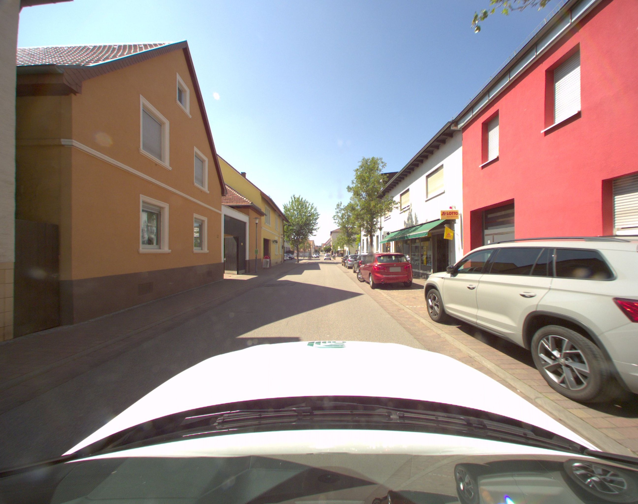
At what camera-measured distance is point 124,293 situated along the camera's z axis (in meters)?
6.75

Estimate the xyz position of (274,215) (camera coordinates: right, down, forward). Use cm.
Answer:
(-648, -452, 3127)

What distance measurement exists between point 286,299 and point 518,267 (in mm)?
5687

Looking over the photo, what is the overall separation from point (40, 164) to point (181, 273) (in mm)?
5342

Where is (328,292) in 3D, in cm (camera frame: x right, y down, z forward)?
(18, 149, 857)

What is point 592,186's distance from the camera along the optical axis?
5.20 metres

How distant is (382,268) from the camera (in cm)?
1004

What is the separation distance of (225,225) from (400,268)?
11.4 meters

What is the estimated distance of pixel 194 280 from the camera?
11.0 meters

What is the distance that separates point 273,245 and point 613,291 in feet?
101

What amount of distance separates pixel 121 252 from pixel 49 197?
1.87 m

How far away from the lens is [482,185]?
29.2ft

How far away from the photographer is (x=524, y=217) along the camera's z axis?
6983mm

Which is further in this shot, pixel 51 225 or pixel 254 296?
pixel 254 296

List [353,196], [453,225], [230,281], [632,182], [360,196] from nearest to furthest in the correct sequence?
[632,182] → [453,225] → [230,281] → [360,196] → [353,196]

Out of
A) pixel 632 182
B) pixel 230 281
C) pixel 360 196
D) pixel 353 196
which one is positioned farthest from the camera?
pixel 353 196

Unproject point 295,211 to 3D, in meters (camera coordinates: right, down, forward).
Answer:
(-4.98, -7.00, 43.38)

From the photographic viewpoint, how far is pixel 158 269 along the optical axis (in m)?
8.25

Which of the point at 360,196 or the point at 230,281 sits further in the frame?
the point at 360,196

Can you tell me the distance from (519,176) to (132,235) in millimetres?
11734

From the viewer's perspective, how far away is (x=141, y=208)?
753 cm

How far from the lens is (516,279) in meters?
3.05

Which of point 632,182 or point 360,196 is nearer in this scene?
point 632,182
